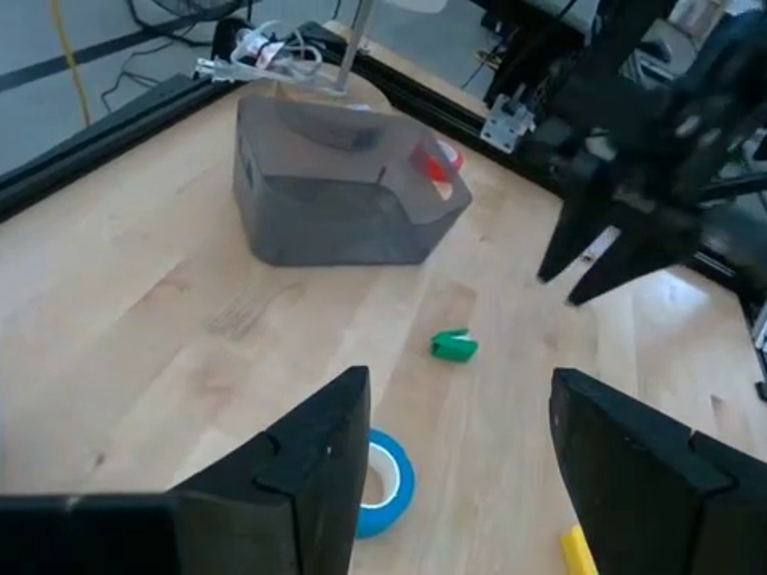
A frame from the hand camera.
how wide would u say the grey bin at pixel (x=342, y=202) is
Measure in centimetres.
roughly 21.4 centimetres
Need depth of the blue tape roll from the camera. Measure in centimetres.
roughly 33.5 centimetres
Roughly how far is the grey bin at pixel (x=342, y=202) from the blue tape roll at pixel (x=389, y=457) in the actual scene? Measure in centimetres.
roughly 20.2 centimetres
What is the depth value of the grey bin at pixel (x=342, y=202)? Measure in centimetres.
roughly 41.8 centimetres
